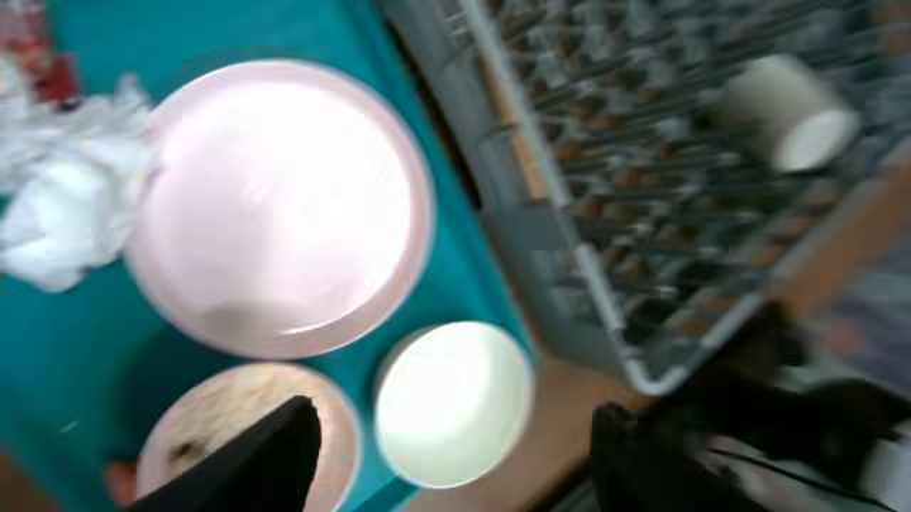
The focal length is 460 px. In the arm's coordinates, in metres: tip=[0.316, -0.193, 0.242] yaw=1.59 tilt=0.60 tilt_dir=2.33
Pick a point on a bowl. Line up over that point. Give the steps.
Bowl: at (457, 376)
Where the gripper would land: (293, 284)
Offset right in the image ≈ 0.114 m
Offset up in the image ≈ -0.071 m
Image right, in the arm's axes = (cos(yaw), sin(yaw)) = (cos(1.59), sin(1.59)) = (-0.019, 1.000)
Image up, in the arm's axes = (-sin(yaw), cos(yaw)) = (-1.000, -0.019)
Move = offset right * image right + offset up * image up = 0.114 * (-0.019, 1.000) + (-0.071) * (-1.000, -0.019) = (0.069, 0.115) m
New position = tip + move = (0.316, -0.193) + (0.069, 0.115) = (0.385, -0.078) m
Distance to move = sqrt(0.069^2 + 0.115^2) = 0.134 m
Lined up to begin with (within 0.02 m)? 0.134 >= 0.02, so no
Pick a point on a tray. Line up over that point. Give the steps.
Tray: at (100, 363)
Where the gripper would land: (293, 284)
Offset right in the image ≈ -0.110 m
Offset up in the image ≈ -0.043 m
Image right, in the arm's axes = (cos(yaw), sin(yaw)) = (cos(1.59), sin(1.59)) = (-0.019, 1.000)
Image up, in the arm's axes = (-sin(yaw), cos(yaw)) = (-1.000, -0.019)
Move = offset right * image right + offset up * image up = -0.110 * (-0.019, 1.000) + (-0.043) * (-1.000, -0.019) = (0.045, -0.109) m
New position = tip + move = (0.316, -0.193) + (0.045, -0.109) = (0.361, -0.302) m
Distance to move = sqrt(0.045^2 + (-0.109)^2) = 0.118 m
Lined up to begin with (within 0.02 m)? 0.118 >= 0.02, so no
